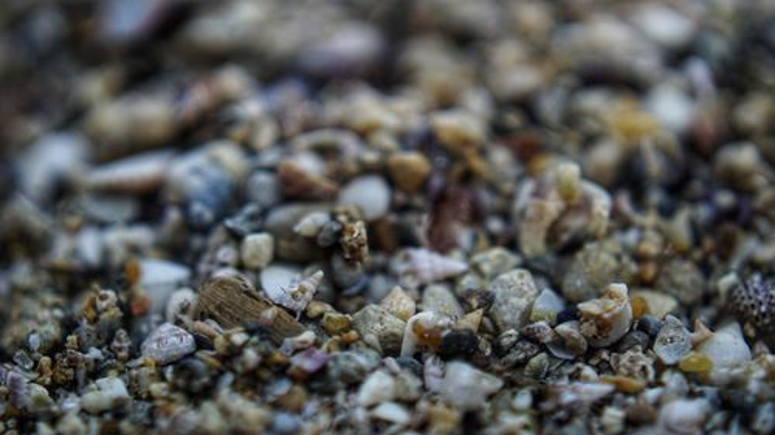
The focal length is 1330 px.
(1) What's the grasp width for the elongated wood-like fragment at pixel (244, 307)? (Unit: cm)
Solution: 0.4
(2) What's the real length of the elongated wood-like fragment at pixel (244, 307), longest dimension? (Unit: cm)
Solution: 1.0
